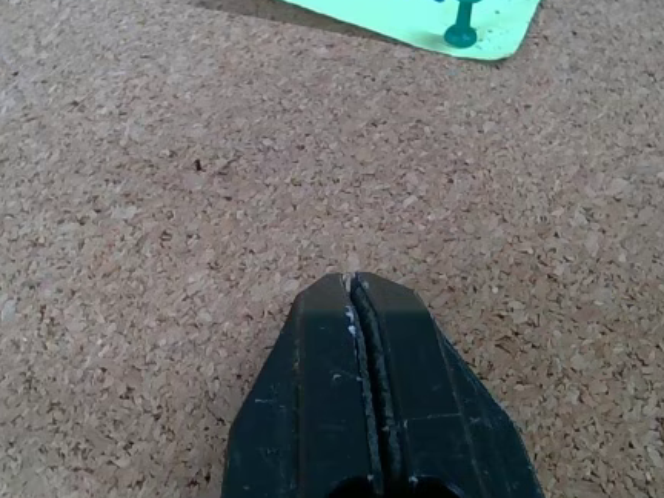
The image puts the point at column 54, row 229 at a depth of 0.118 m.
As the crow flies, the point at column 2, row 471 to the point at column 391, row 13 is 0.133 m.
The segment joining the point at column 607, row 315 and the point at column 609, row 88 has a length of 0.059 m.
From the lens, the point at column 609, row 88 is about 0.138 m away.
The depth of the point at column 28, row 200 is 0.123 m.
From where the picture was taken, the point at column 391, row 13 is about 0.156 m away.
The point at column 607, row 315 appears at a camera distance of 0.106 m.
